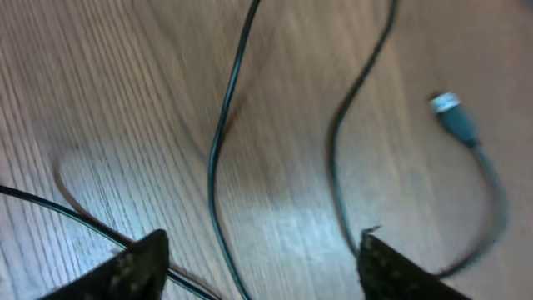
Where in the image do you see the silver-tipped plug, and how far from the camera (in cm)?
(454, 117), 21.0 centimeters
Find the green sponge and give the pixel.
not in frame
